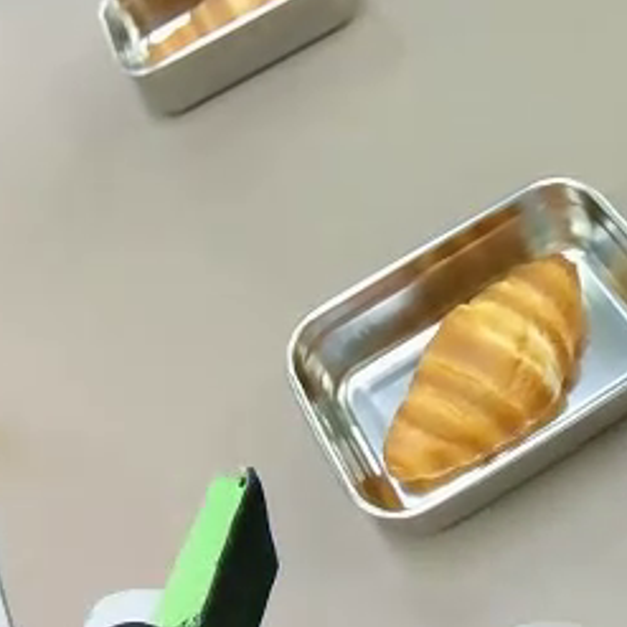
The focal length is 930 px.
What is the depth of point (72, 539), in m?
0.513
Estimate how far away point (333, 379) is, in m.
0.480
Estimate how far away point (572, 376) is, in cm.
43.6
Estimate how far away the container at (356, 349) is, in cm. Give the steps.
True size ≈ 12.3 cm
Edge pixels: (429, 245), (555, 459)
Apparent size = √((555 − 429)² + (459 − 245)²) = 248 px
Distance = focal length × true size / apparent size = 930 × 12.3 / 248 = 46.1 cm
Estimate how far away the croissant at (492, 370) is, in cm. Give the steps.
True size ≈ 11.1 cm
Edge pixels: (385, 442), (581, 311)
Apparent size = √((581 − 385)² + (442 − 311)²) = 236 px
Distance = focal length × true size / apparent size = 930 × 11.1 / 236 = 43.7 cm
